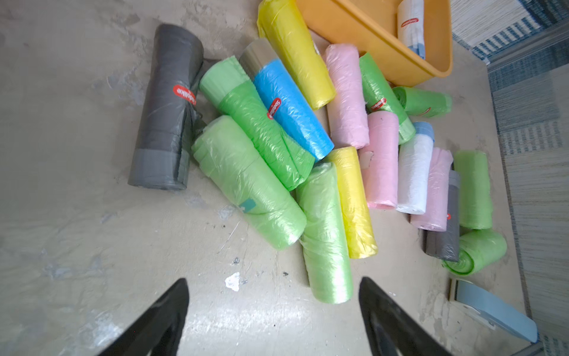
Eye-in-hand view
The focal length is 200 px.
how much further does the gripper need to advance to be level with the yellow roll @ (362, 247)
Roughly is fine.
0.11 m
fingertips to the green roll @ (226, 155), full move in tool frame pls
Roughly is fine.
0.04 m to the left / 0.02 m up / 0.11 m forward
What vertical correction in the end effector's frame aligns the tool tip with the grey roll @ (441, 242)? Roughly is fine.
0.15 m down
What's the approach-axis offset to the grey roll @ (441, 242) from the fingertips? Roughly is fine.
0.18 m
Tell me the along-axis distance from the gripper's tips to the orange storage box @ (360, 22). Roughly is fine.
0.26 m
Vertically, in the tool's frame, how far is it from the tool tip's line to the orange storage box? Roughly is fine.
0.14 m up
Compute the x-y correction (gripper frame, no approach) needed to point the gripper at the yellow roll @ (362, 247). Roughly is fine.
0.11 m to the right / 0.09 m down
